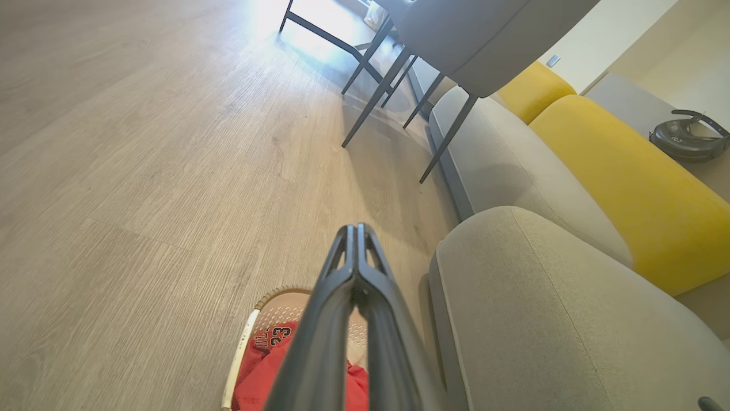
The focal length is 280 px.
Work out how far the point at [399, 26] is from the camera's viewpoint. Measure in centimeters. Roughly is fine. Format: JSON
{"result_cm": 93}

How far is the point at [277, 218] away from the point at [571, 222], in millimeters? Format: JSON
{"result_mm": 871}

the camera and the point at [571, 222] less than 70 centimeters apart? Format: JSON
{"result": false}

